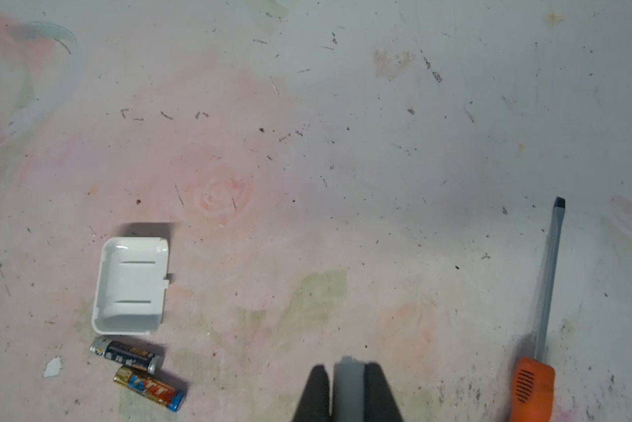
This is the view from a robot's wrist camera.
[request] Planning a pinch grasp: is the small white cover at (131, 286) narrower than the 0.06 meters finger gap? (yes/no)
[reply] yes
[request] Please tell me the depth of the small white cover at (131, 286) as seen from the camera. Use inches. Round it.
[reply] 9 inches
